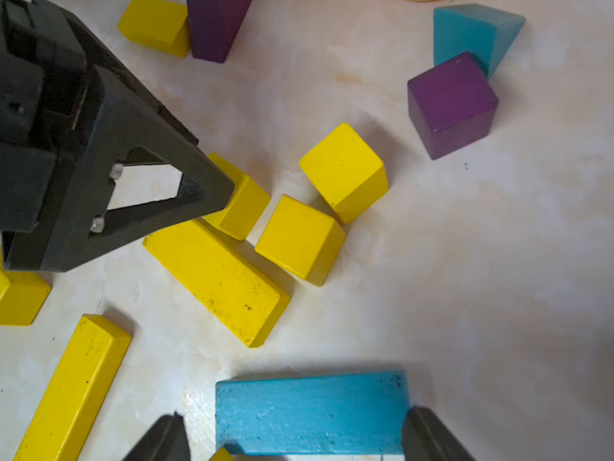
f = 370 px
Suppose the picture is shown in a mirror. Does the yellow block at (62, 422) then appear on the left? no
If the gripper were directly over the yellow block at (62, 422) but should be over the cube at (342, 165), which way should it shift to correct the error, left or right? right
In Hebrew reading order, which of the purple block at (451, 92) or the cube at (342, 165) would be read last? the cube
